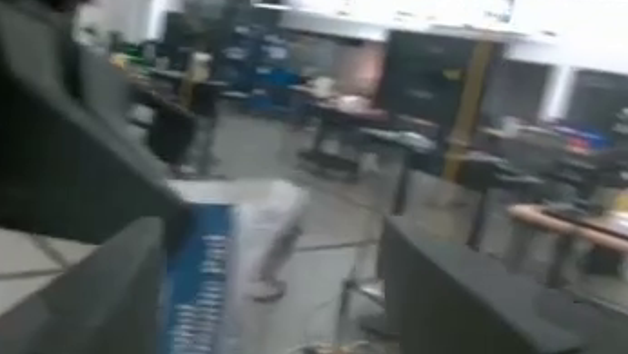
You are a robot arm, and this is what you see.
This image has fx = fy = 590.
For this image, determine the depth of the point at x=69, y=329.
about 0.06 m
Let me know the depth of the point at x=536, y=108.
about 4.25 m
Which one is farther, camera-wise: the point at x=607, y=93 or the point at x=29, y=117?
the point at x=607, y=93
